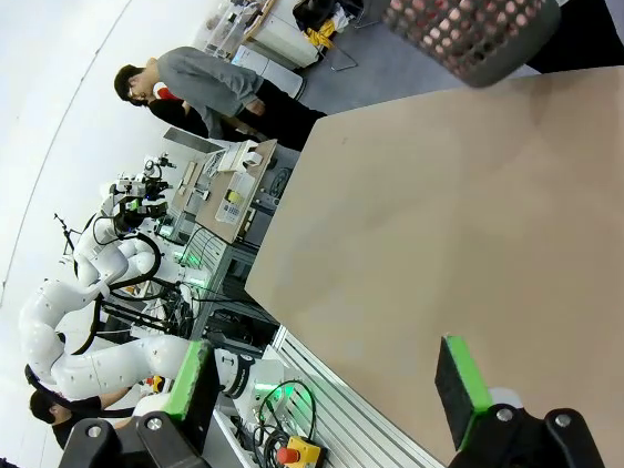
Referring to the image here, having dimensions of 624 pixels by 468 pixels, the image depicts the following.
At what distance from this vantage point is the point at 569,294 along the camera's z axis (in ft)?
1.325

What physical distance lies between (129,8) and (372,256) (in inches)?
156.57

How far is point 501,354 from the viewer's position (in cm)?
45.4

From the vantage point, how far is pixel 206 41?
3.731m

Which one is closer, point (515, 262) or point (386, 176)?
point (515, 262)

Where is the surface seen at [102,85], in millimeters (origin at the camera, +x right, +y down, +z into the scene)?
(-2065, -1467, 3404)

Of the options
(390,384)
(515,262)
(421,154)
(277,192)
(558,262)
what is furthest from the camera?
(277,192)

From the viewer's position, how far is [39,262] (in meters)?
3.458

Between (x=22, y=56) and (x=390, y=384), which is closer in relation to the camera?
(x=390, y=384)

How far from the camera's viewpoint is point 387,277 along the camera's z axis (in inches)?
27.63

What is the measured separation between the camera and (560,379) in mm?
371

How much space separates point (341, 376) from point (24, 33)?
4.309m

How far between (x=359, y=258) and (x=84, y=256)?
837mm

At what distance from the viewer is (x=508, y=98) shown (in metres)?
0.601

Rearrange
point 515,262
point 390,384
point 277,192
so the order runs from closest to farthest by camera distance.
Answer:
point 515,262 < point 390,384 < point 277,192

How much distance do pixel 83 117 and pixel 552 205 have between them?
4.049m

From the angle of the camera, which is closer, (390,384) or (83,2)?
(390,384)

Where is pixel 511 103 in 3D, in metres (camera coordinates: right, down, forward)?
(0.332, -0.218, 0.588)

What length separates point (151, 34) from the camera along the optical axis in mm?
3484

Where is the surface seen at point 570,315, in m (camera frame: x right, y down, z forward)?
(0.301, 0.094, 0.393)

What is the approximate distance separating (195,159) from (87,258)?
9.613 ft

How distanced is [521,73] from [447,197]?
151.9cm

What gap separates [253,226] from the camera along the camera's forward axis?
7.840ft
